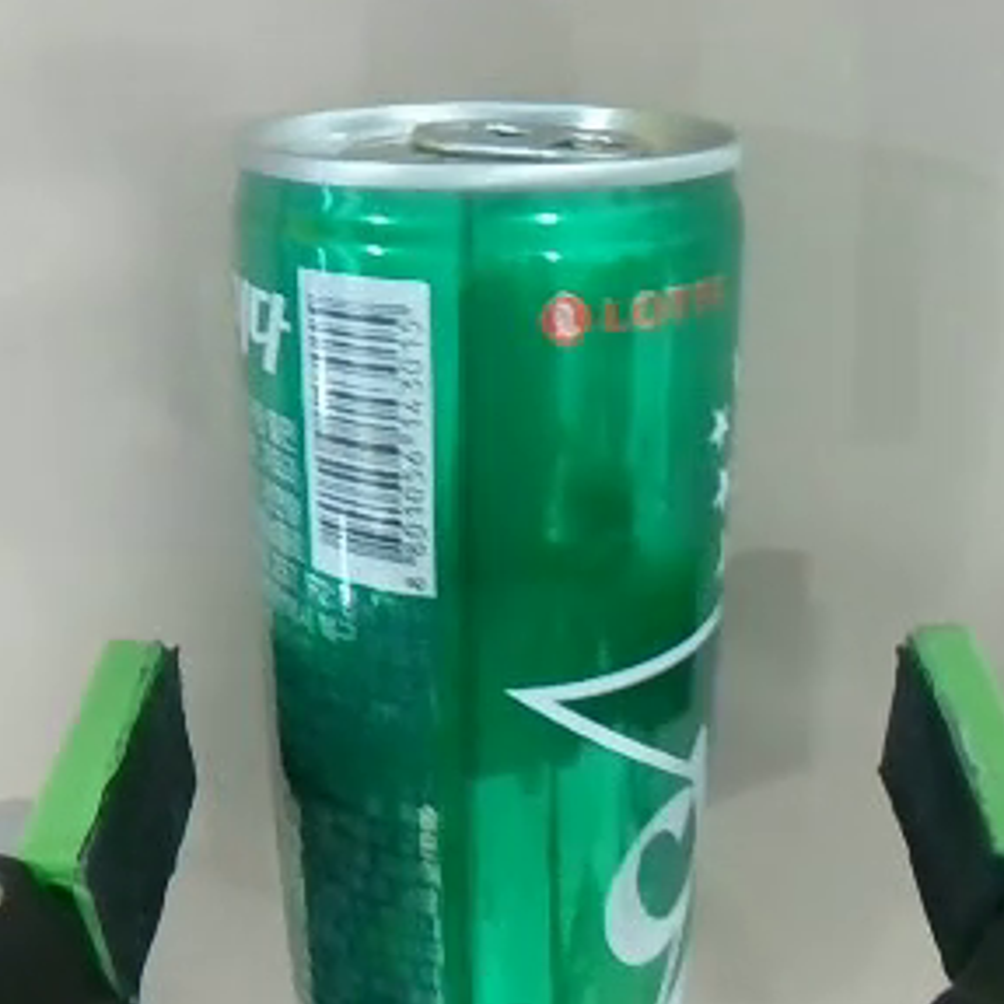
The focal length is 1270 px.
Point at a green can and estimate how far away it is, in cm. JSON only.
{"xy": [491, 624], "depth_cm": 11.0}
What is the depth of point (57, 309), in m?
0.161
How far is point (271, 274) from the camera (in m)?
0.112
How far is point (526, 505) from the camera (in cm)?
10.8
